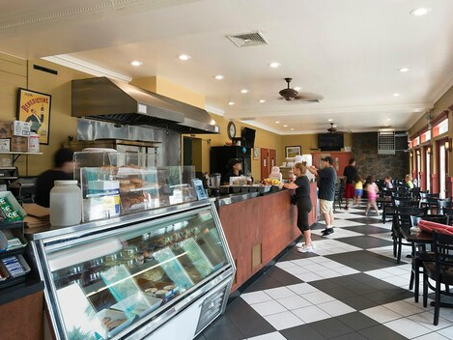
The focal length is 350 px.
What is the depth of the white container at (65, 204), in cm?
175.8
